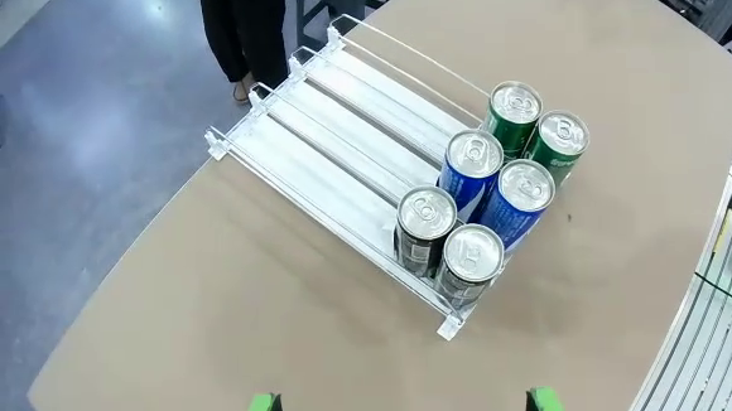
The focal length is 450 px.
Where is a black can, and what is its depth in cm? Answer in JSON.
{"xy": [427, 209], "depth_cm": 39.2}
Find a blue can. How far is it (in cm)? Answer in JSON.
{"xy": [472, 163], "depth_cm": 39.0}
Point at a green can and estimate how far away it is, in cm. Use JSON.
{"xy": [514, 104], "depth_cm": 41.2}
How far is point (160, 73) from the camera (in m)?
1.686
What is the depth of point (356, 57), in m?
0.597
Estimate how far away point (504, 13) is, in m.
0.644
